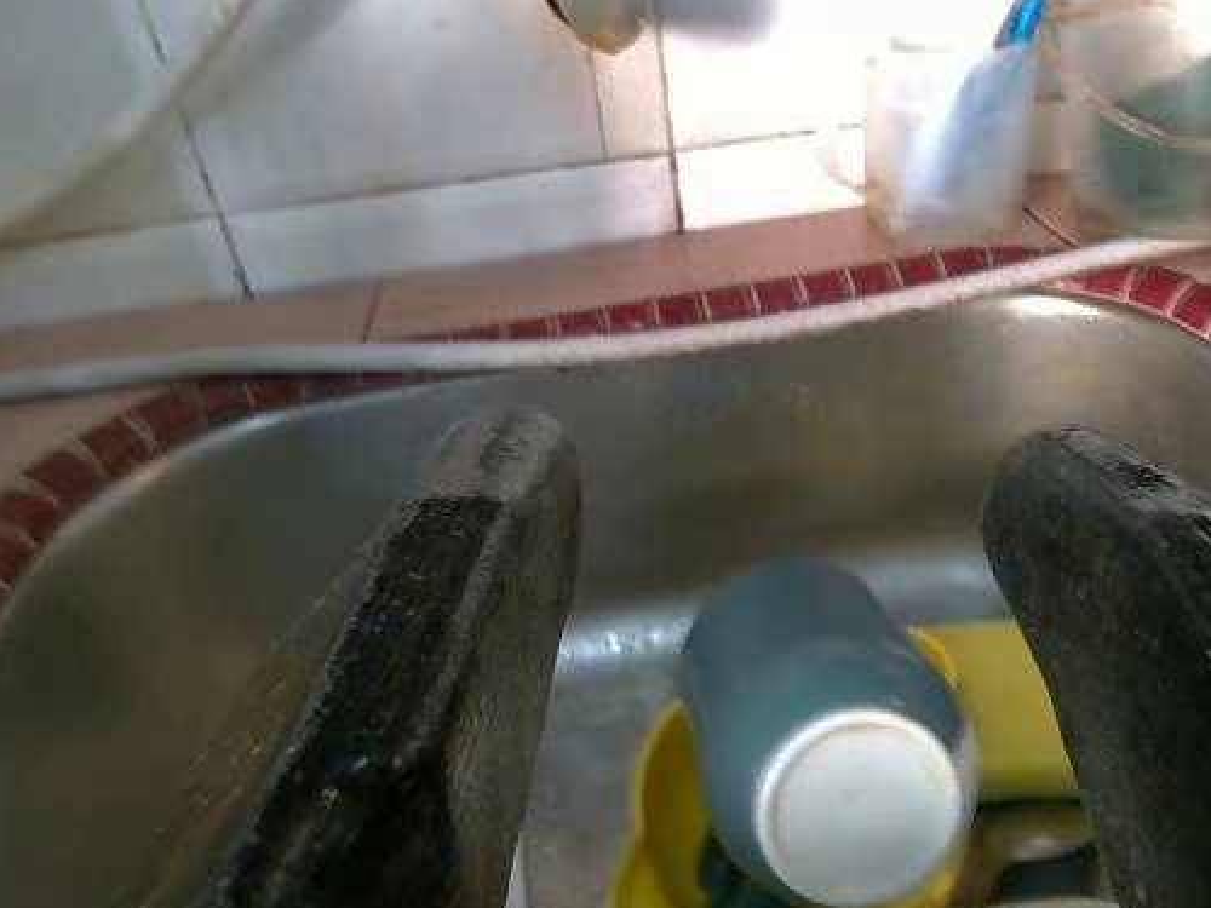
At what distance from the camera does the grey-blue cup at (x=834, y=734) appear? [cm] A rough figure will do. 25 centimetres
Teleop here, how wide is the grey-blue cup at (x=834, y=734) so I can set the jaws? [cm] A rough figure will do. 7 centimetres
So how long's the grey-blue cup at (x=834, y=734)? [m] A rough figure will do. 0.11 metres
